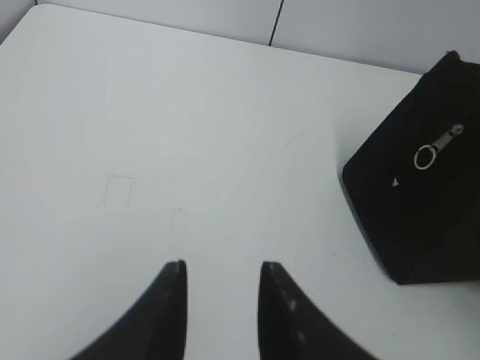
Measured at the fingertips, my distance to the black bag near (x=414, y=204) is twenty-eight centimetres.
